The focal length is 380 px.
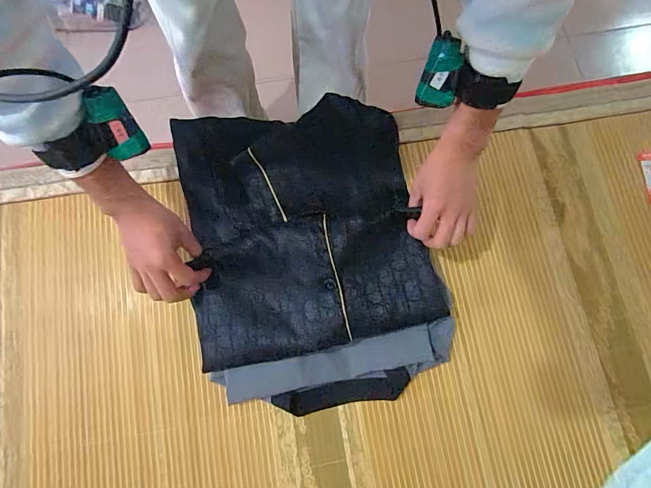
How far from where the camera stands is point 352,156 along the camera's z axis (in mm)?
589

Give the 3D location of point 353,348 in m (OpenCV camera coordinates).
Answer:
(0.039, 0.146, 0.527)

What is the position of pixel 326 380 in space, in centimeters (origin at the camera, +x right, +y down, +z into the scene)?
(0.1, 19.2, 53.2)

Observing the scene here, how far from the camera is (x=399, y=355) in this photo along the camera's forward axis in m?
0.534

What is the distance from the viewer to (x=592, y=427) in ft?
1.729

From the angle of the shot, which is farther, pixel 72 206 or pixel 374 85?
pixel 374 85

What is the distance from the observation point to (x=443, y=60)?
0.390 m

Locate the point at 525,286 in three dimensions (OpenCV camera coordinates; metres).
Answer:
(0.306, 0.065, 0.578)

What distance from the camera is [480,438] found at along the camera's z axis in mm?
530

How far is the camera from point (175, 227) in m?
0.476

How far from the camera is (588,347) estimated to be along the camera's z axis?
21.94 inches

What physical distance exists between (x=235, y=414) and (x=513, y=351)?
413 millimetres

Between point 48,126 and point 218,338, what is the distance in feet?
1.009

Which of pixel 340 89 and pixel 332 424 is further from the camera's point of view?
pixel 340 89

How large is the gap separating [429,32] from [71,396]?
101.3 centimetres

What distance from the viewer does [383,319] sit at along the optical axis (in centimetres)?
51.0

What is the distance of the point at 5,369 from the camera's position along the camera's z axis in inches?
21.00

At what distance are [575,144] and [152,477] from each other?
2.664ft

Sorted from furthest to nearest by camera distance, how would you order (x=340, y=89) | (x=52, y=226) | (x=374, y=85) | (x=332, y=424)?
(x=374, y=85) → (x=340, y=89) → (x=52, y=226) → (x=332, y=424)

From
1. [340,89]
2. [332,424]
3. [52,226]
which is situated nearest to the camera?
[332,424]

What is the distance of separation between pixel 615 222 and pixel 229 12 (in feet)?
2.321

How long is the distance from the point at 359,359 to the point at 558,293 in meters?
0.322

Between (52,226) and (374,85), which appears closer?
(52,226)
